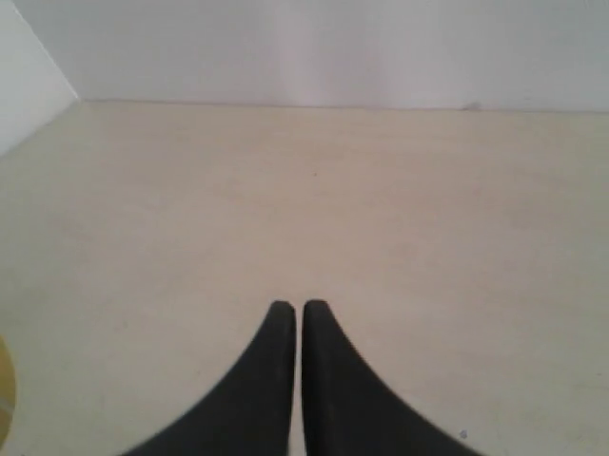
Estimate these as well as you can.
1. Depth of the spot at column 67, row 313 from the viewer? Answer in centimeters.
49.3 centimeters.
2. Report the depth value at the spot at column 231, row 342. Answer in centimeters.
39.5 centimeters.
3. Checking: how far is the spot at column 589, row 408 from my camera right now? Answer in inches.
10.7 inches.
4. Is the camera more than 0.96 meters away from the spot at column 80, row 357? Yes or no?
No.
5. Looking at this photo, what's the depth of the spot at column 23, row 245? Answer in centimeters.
62.9 centimeters.
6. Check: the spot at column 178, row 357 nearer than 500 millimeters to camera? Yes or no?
Yes.
